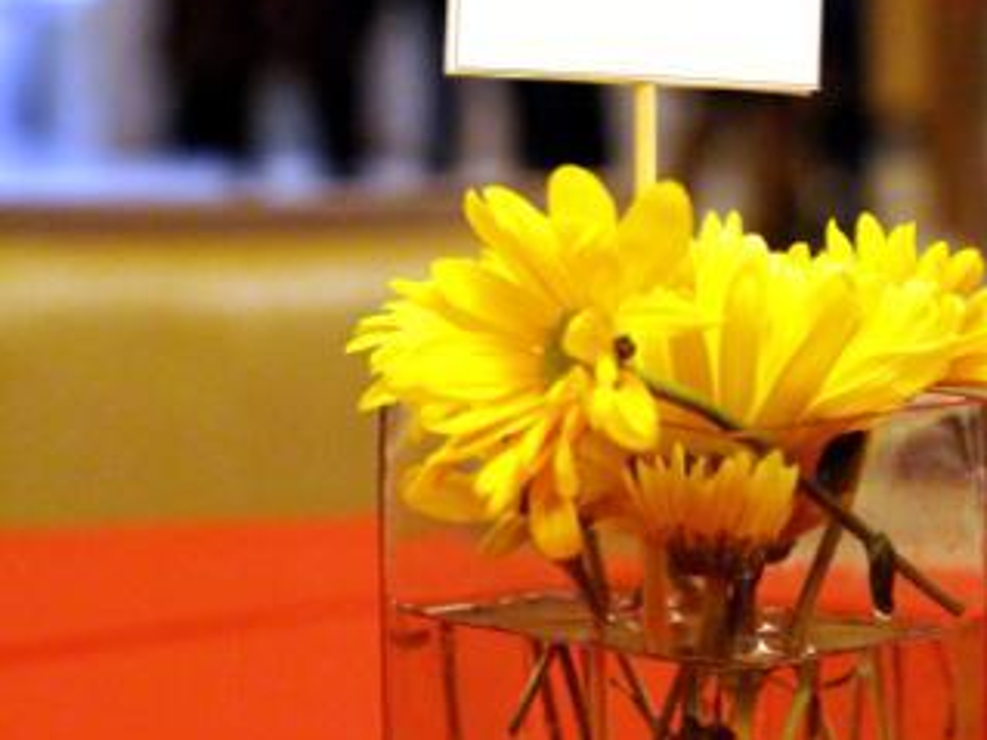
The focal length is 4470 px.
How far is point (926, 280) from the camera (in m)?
0.93
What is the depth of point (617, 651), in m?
0.92
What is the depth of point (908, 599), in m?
0.94
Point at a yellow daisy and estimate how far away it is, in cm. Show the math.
Pixel: (533, 348)
Endpoints: (434, 512), (666, 181)
Span in pixels = sqrt((666 - 434)^2 + (512 - 181)^2) = 404 px
Actual span: about 8.1 cm
Depth = focal length * actual span / span in pixels = 4470 * 8.1 / 404 = 89.6 cm
